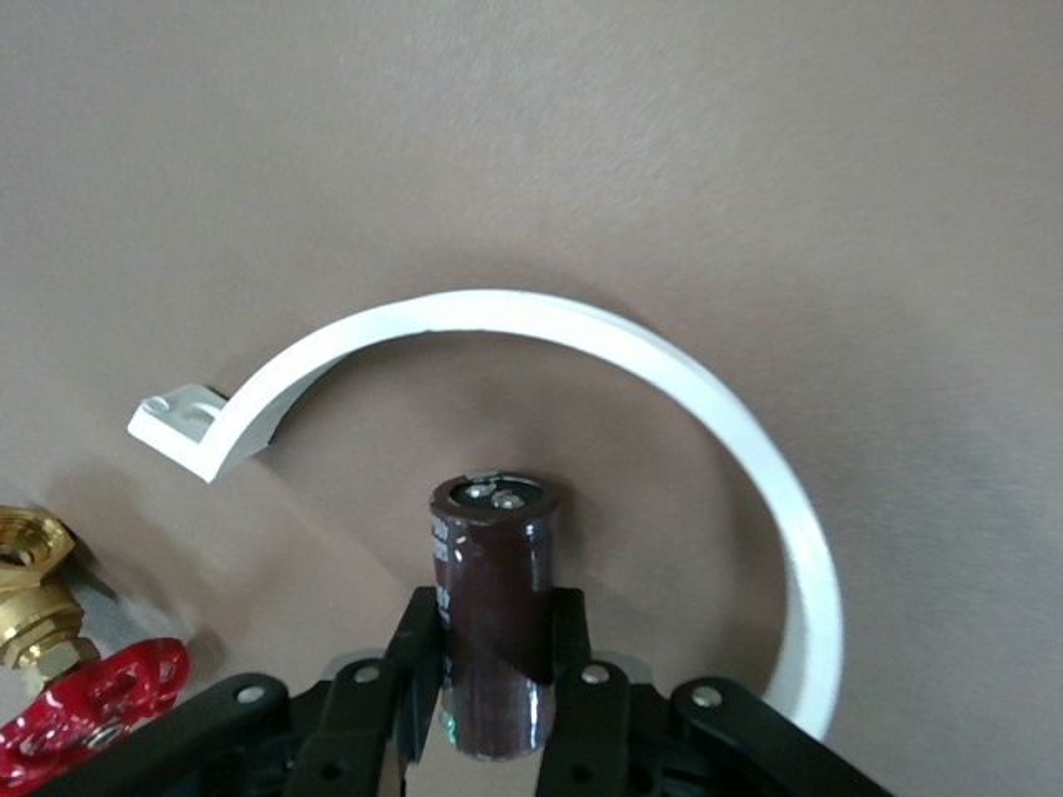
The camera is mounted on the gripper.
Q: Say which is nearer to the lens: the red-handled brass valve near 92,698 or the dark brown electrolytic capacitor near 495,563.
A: dark brown electrolytic capacitor
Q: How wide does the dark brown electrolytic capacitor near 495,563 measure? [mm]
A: 25
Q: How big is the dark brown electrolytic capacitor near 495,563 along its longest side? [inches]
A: 2.6
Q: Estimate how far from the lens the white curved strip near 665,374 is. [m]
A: 0.133
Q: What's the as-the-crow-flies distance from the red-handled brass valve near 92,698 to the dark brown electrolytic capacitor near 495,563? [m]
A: 0.114
